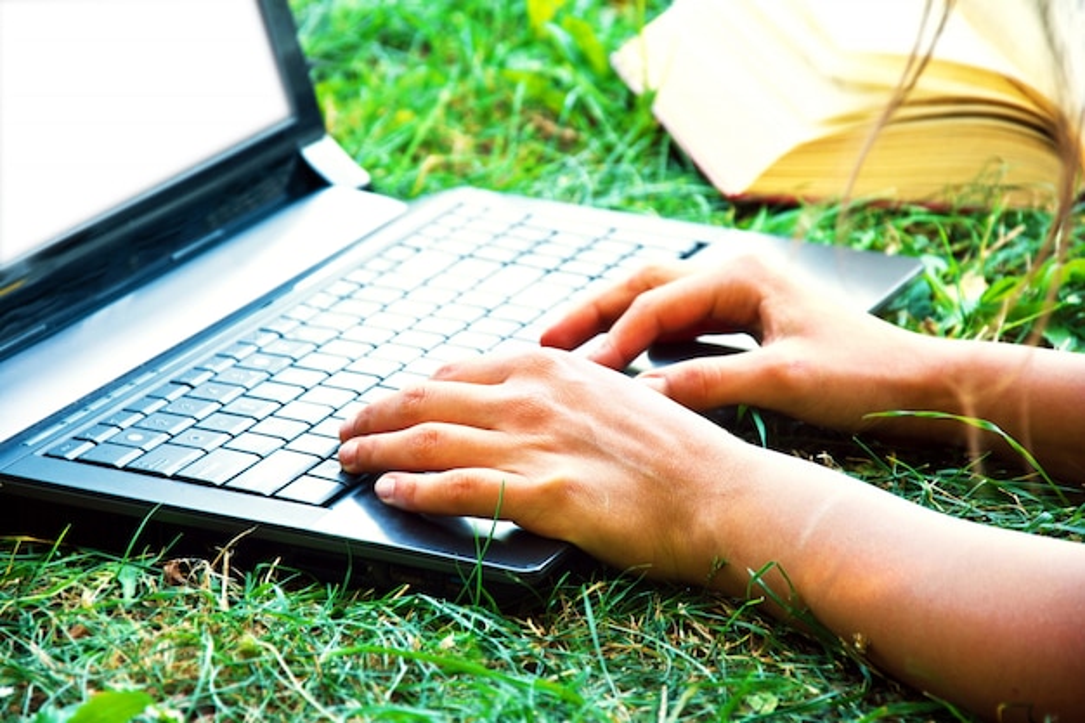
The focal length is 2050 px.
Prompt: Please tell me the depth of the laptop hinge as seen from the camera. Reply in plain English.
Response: The laptop hinge lies at roughly 95.2 cm from the camera.

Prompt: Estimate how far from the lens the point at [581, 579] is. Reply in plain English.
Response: The camera is separated from the point at [581, 579] by 72.3 cm.

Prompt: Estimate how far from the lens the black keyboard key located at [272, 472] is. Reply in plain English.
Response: The range from the camera to the black keyboard key located at [272, 472] is 72.1 cm.

